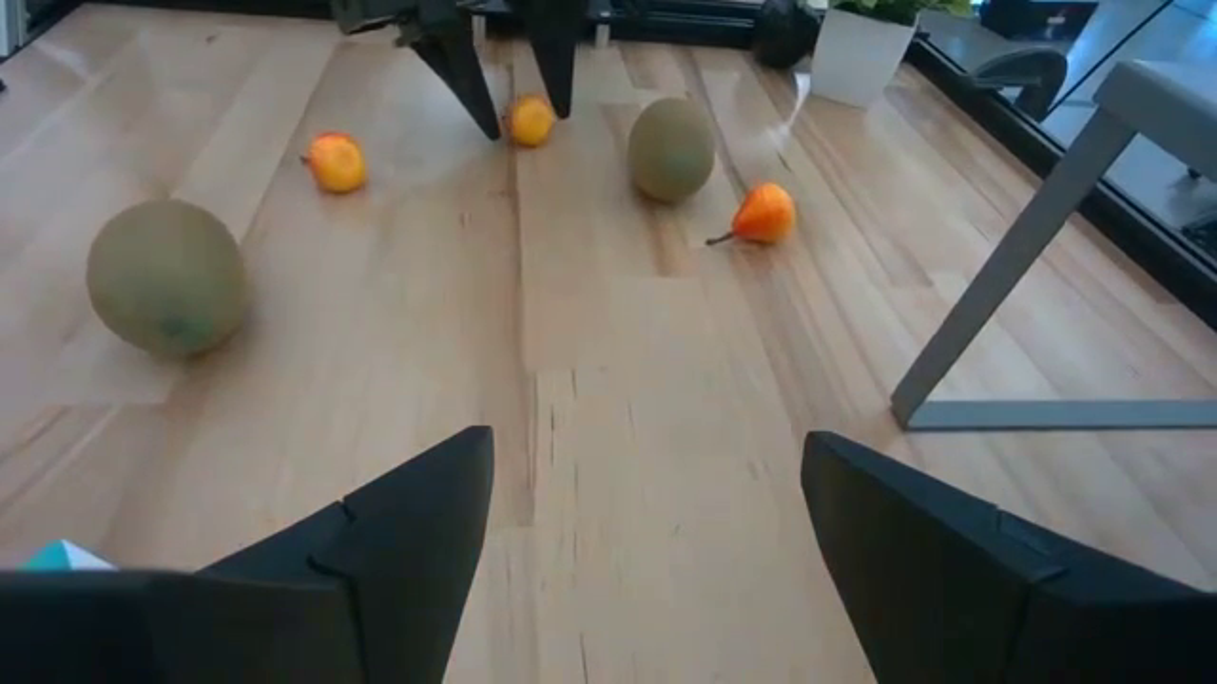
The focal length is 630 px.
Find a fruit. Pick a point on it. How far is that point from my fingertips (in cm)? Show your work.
Where the fingertips would meet: at (665, 452), depth ≈ 10.9 cm
Fruit: at (166, 268), depth ≈ 22.7 cm
Forward = object depth - fingertip depth = 22.7 - 10.9 = 11.8 cm
Right of the fingertips ≈ -17.1 cm
Down from the fingertips ≈ -4.7 cm
Straight-line distance = sqrt(forward^2 + right^2 + down^2) = sqrt(11.8^2 + (-17.1)^2 + (-4.7)^2) = 21.3 cm
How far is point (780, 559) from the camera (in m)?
0.22
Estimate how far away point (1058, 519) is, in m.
0.24
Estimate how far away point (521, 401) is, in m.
0.26
